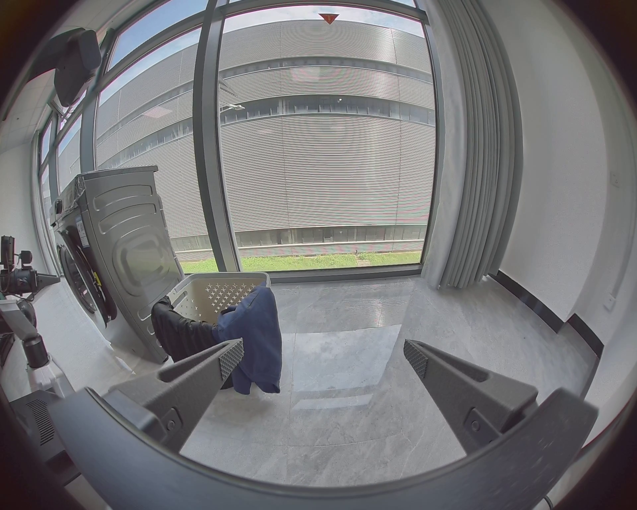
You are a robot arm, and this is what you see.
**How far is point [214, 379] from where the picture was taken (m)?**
Its depth is about 0.069 m.

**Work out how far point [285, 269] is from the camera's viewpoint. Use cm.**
I'd estimate 126.4 cm.

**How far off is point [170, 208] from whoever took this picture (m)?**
Approximately 0.990 m.

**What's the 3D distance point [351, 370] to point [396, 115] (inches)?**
Roughly 55.5 in in a straight line.

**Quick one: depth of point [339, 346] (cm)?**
71.6 cm from the camera.

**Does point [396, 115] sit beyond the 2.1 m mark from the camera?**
No.

